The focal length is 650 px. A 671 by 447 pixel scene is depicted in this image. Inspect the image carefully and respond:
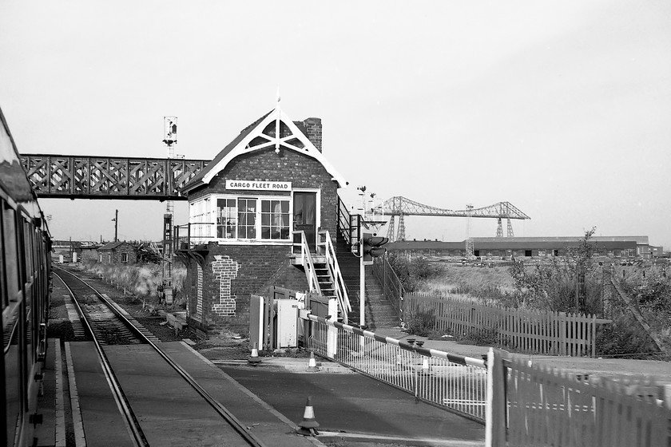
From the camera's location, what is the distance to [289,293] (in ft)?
53.2

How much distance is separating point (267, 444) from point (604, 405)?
4.08 meters

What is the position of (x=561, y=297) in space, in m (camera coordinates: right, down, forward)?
(6.35, 2.08, 18.41)

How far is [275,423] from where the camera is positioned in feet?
28.6

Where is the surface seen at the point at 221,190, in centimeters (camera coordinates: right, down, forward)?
(-350, -102, 2011)

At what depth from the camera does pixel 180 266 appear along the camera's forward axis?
61000 millimetres

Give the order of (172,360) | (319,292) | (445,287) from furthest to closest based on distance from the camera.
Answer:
(445,287) → (319,292) → (172,360)

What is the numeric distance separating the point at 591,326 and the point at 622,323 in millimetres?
1598

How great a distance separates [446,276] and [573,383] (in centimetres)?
4177

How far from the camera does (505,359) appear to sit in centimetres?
638

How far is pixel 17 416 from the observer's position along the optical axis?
485cm

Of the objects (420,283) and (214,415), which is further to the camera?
(420,283)

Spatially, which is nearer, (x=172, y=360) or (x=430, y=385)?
(x=430, y=385)

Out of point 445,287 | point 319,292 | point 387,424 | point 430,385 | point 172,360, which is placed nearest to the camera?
point 387,424

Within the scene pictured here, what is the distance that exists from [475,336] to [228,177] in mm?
8754

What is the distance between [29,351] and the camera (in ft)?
21.0

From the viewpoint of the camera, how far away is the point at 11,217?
193 inches

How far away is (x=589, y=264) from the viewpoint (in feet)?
59.7

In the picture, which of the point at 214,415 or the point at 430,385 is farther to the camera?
the point at 430,385

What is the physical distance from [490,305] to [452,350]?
3869 mm

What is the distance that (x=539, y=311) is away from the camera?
16688 mm

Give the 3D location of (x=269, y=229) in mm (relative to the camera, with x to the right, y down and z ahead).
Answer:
(-2067, 188, 20500)

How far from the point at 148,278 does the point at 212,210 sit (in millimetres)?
27818
